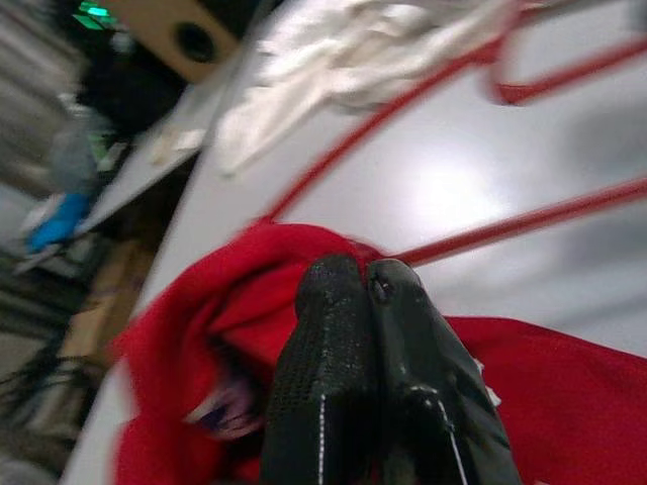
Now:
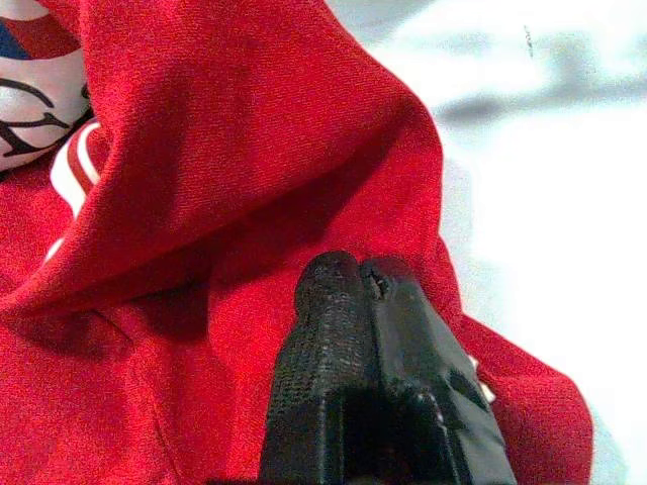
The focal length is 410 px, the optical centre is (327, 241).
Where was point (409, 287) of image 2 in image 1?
on the gripper
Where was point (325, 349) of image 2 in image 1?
on the gripper
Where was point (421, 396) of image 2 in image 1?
on the gripper
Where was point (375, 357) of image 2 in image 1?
on the gripper
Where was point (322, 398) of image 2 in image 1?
on the gripper
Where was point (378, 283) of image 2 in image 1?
on the gripper
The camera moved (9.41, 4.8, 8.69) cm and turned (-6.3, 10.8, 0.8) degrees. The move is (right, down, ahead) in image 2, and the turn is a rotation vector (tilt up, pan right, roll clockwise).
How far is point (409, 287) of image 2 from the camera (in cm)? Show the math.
In image 1: it moves with the camera, so can't triangulate
Depth by eye ~ 7.3 cm
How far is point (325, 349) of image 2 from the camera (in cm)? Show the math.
In image 1: it moves with the camera, so can't triangulate
Depth by eye ~ 6.0 cm
